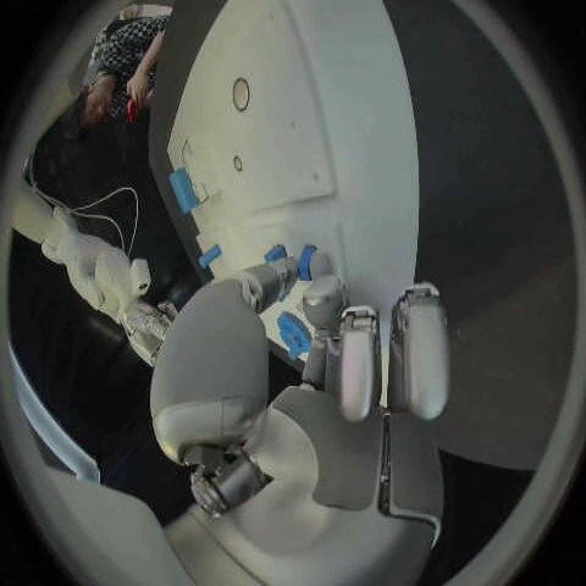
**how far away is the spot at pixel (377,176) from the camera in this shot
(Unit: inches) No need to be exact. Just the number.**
3

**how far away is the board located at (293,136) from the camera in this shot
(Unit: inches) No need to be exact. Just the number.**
3

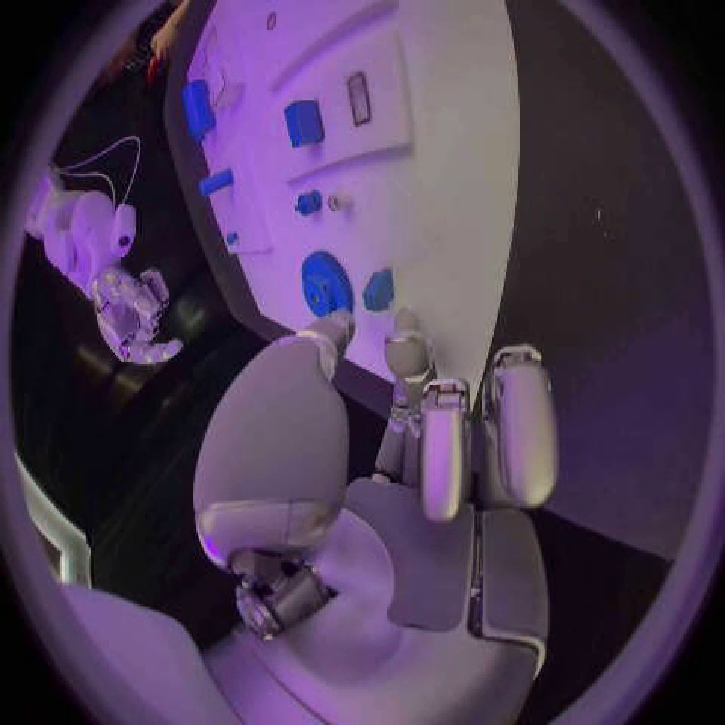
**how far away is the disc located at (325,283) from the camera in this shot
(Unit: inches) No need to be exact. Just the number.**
7

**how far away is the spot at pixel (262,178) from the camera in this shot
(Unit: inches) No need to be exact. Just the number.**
6

